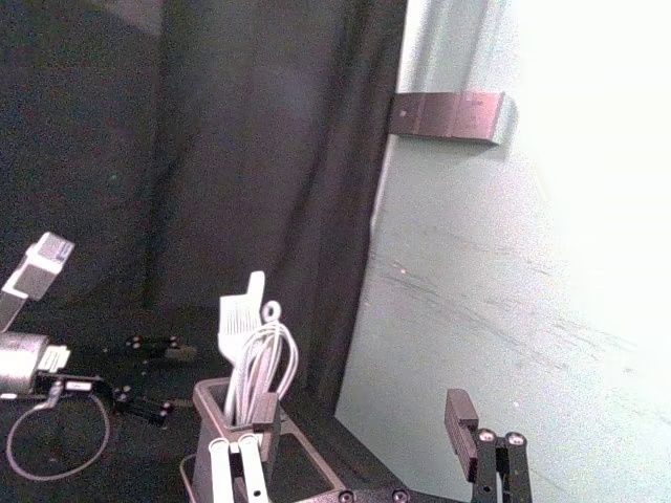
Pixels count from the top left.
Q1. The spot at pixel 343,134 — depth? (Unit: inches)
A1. 37.7 in

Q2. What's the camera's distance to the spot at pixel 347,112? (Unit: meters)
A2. 0.946 m

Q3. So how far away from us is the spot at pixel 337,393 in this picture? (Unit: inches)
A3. 45.0 in

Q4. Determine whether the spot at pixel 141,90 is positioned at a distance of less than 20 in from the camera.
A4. no

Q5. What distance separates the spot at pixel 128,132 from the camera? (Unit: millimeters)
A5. 777 mm

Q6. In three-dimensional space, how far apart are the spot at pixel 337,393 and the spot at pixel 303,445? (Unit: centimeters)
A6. 85.8 cm

